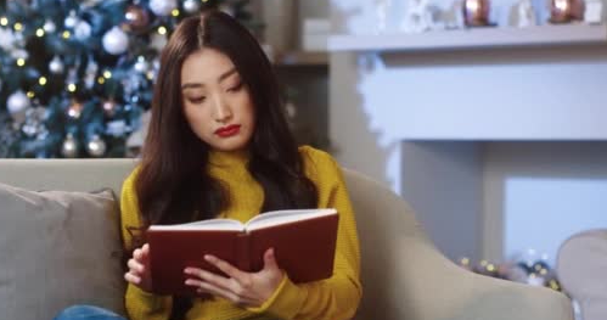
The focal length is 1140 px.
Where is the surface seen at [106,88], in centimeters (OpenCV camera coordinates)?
(-69, -25, 397)

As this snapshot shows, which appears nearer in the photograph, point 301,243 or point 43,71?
point 301,243

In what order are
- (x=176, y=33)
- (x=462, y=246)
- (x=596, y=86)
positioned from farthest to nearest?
1. (x=462, y=246)
2. (x=596, y=86)
3. (x=176, y=33)

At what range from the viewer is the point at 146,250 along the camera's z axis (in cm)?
165

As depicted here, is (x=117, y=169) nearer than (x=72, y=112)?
Yes

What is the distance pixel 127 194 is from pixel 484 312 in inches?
24.6

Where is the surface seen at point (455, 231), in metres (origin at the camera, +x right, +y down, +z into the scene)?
(0.56, 0.27, 4.24)

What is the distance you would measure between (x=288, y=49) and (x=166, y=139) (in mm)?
2779

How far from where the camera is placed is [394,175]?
411 cm

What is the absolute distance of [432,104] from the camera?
4018mm

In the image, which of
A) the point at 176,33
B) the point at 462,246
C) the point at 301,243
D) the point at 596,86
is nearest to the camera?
the point at 301,243

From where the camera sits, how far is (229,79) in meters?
1.86

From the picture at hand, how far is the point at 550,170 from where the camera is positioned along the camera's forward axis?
13.6ft

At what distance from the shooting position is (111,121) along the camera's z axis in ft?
13.1

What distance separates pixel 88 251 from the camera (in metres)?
1.82

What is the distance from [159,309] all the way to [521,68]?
2.26 meters

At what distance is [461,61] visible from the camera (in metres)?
3.93

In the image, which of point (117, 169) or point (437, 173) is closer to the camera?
point (117, 169)

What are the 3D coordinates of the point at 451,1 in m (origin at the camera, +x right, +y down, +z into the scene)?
(0.51, -0.54, 3.94)

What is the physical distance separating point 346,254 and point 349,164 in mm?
2442

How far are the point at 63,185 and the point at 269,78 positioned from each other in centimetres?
43

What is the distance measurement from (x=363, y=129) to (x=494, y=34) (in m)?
0.73

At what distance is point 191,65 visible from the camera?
1861 mm
